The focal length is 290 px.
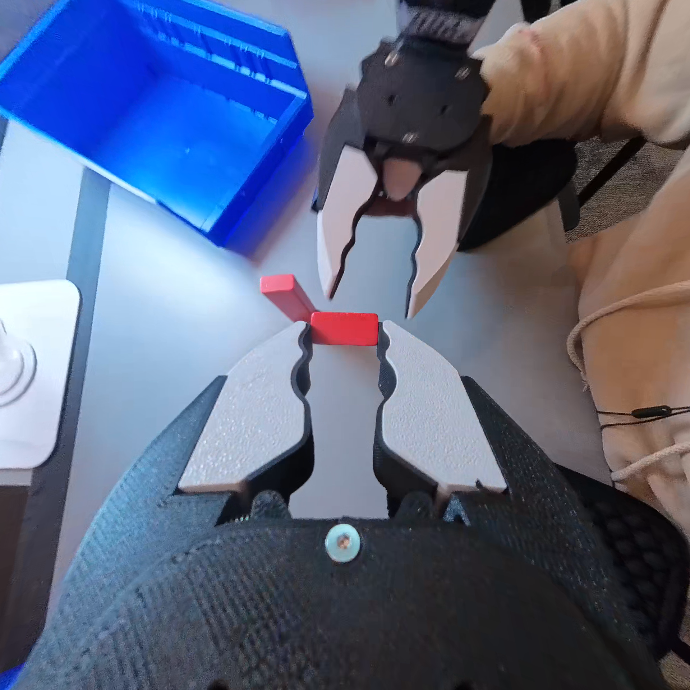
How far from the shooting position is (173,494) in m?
0.06

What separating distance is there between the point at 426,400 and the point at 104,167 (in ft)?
1.80

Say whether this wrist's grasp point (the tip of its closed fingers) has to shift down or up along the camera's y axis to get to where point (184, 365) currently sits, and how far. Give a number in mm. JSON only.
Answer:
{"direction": "down", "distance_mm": 32}

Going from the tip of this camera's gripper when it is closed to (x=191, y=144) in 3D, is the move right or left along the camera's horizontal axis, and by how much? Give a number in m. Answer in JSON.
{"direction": "left", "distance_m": 0.210}

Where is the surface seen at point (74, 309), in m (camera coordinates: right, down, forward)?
(-0.338, -0.044, 0.363)

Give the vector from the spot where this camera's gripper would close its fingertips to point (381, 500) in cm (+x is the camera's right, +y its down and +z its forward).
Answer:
(3.7, 16.2, 14.1)

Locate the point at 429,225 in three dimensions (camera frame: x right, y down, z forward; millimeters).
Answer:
(53, -74, 180)

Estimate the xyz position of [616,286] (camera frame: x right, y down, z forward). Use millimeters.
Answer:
(227, -49, 242)

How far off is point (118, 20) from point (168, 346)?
42.6cm

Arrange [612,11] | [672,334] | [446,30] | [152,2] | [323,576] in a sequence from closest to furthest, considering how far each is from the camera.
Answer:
[323,576] < [446,30] < [672,334] < [612,11] < [152,2]

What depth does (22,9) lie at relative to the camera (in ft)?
1.65

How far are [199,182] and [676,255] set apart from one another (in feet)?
1.63

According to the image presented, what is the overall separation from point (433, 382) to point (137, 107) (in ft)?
1.93

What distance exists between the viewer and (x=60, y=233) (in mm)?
393

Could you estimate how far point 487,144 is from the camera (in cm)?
17.0

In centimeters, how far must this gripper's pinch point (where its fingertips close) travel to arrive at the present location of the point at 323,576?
10.9

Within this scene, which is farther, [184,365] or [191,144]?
[191,144]

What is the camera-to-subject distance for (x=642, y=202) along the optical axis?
107.4 cm

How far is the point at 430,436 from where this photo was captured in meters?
0.07

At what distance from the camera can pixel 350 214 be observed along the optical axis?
7.23 inches

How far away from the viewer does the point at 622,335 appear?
9.62 inches

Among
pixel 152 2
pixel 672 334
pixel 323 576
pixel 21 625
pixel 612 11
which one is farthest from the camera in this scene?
pixel 152 2

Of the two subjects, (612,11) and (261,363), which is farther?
(612,11)

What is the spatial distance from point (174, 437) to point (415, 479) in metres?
0.06

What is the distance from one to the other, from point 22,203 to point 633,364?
0.75 meters

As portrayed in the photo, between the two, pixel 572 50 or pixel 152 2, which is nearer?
pixel 572 50

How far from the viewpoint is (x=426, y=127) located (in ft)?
0.55
